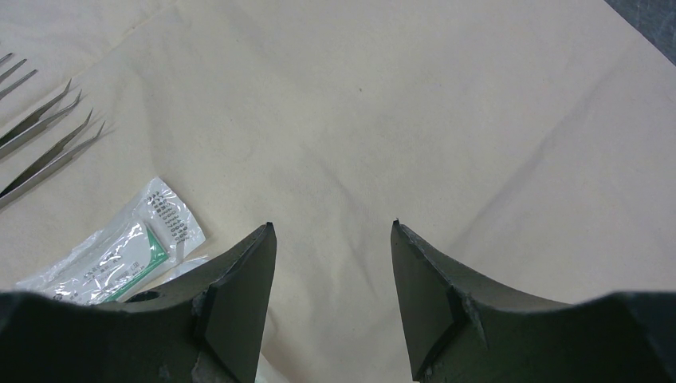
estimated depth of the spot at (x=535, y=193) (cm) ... 27.8
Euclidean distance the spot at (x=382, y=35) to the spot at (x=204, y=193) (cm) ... 19.4
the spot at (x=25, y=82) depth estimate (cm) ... 25.5
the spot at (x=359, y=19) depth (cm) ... 29.1
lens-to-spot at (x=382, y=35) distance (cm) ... 29.0
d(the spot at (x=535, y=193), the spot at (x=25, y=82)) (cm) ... 40.2
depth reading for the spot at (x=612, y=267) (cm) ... 27.3
